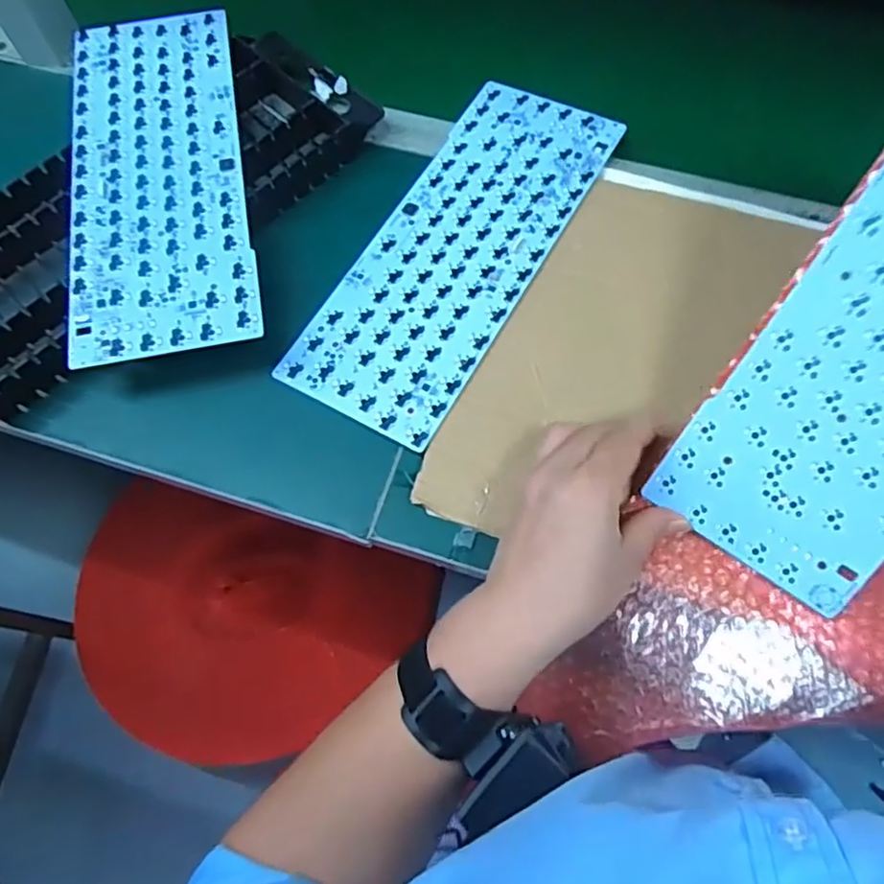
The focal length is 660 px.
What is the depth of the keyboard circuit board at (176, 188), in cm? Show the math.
Opposite edges: (124, 22), (165, 356)
True size ~ 24.2 cm
Size in pixels = sqrt((165 - 124)**2 + (356 - 22)**2) = 337 px
Depth = focal length * true size / size in pixels = 660 * 24.2 / 337 = 47.4 cm
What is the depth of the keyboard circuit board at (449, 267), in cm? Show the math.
Opposite edges: (551, 99), (346, 417)
True size ~ 27.4 cm
Size in pixels = sqrt((551 - 346)**2 + (417 - 99)**2) = 378 px
Depth = focal length * true size / size in pixels = 660 * 27.4 / 378 = 47.8 cm
